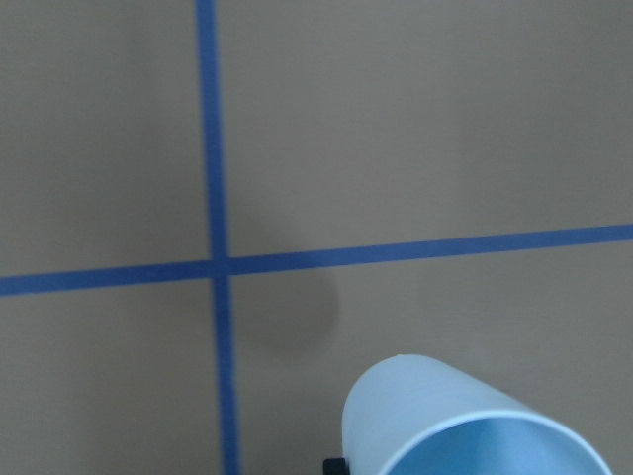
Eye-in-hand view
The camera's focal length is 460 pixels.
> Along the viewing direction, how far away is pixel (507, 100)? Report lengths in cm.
about 25.6 cm
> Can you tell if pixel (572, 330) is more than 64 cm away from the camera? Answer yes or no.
no
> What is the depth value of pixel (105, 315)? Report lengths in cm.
about 23.3 cm
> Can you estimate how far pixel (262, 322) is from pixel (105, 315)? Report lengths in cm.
about 8.0 cm
